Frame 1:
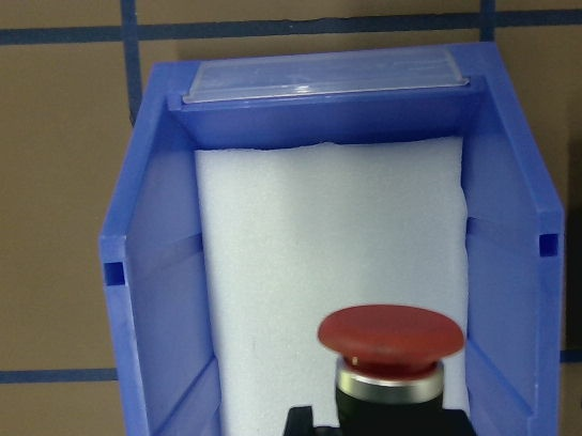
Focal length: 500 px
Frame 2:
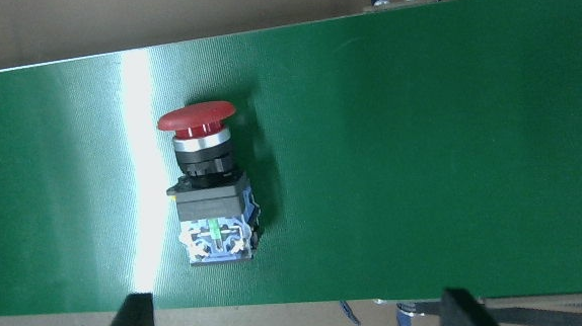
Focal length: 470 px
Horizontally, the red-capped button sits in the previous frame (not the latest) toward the right.
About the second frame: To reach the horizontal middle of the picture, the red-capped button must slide right.
